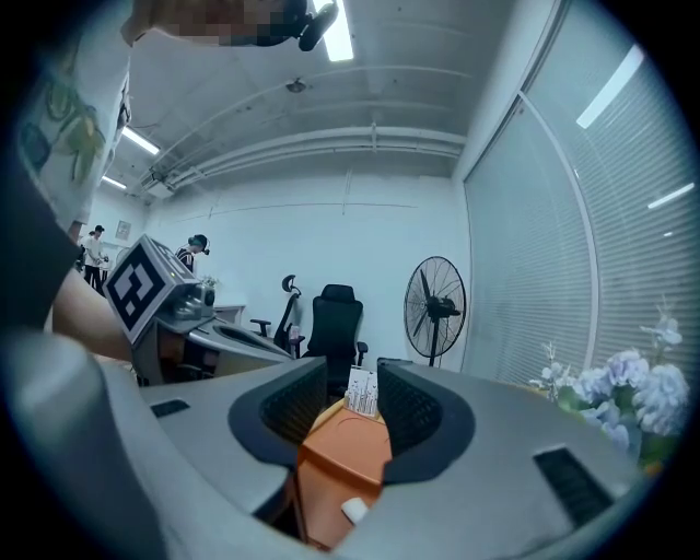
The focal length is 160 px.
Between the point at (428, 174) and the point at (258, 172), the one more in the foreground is the point at (428, 174).
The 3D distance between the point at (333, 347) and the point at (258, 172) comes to 3.0m.
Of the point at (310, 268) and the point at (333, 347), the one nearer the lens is the point at (333, 347).
